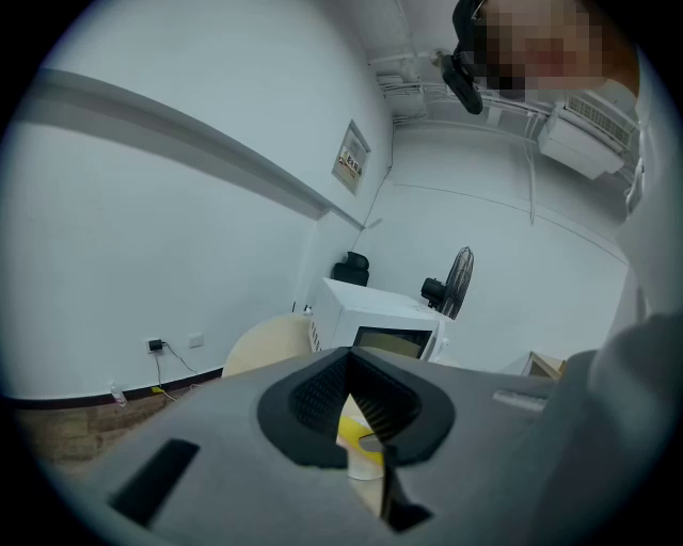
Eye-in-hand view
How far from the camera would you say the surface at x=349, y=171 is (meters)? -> About 1.310 meters.
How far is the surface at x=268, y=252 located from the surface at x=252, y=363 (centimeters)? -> approx 80.8 centimeters
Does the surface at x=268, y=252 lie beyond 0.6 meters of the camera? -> yes
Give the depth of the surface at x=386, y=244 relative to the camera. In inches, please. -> Roughly 70.3 inches.
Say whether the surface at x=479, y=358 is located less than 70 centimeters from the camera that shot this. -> no
